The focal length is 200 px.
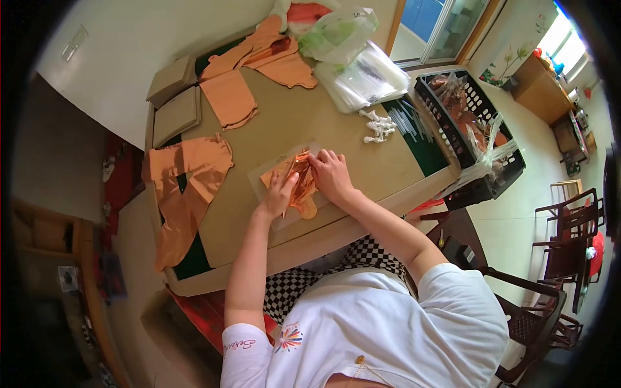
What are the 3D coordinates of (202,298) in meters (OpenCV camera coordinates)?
(-0.387, 0.363, 0.532)

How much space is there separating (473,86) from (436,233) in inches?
25.60

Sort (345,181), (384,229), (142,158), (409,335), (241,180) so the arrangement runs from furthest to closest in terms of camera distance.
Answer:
(142,158), (241,180), (345,181), (384,229), (409,335)

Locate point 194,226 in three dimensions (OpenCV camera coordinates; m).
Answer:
(-0.315, 0.089, 0.445)

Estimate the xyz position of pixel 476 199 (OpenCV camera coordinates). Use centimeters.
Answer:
(51.0, 2.1, 47.9)

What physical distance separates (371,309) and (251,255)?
23.4 cm

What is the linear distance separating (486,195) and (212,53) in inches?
43.42

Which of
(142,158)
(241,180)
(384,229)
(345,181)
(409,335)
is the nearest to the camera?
(409,335)

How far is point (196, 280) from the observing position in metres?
0.417

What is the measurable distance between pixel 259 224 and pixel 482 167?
1.921 feet

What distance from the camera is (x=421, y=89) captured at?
525 mm

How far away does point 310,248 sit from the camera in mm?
450

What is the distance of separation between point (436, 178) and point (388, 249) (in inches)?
9.51

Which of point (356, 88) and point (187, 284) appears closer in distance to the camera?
point (187, 284)

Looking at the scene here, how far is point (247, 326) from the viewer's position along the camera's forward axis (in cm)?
27.1

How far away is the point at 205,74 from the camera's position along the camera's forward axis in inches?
22.36

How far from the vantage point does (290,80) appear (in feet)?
1.747

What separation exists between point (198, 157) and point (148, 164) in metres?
0.252

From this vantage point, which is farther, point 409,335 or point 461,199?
point 461,199

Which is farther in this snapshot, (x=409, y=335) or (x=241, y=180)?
(x=241, y=180)

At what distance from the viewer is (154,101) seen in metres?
0.512

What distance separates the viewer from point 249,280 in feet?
1.080

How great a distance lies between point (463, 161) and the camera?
20.53 inches
